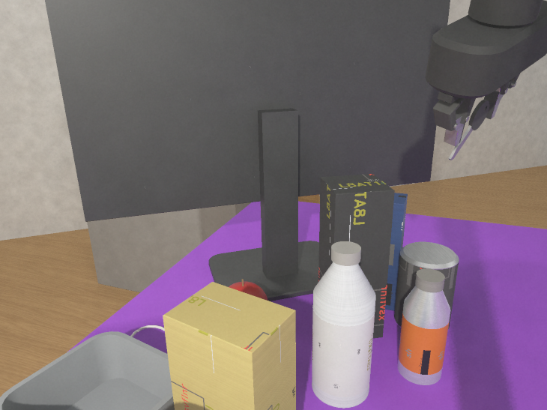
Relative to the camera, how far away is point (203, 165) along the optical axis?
2.129ft

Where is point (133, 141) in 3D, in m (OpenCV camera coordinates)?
(-0.196, -0.089, 0.609)

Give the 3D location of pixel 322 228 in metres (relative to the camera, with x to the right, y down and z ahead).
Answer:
(0.065, 0.032, 0.573)

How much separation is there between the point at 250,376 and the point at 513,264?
2.053 ft

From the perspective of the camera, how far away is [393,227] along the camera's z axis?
59.5 cm

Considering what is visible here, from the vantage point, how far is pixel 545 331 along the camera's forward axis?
0.59 m

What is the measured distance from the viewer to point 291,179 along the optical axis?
668 mm

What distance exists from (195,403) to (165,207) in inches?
13.48

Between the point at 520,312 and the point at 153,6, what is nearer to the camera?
the point at 153,6

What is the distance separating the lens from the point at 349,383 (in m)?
0.46

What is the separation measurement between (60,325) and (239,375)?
1.77 metres

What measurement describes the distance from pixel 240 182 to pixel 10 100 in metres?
2.30

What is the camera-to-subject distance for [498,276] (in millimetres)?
723

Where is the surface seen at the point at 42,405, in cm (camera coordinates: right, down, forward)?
(-23.8, 20.6, 44.8)

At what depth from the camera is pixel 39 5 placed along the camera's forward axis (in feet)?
7.60

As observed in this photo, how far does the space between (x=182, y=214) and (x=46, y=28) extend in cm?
142.9

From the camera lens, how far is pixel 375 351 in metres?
0.56

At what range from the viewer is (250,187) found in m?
0.68

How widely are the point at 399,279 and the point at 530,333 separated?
191 millimetres
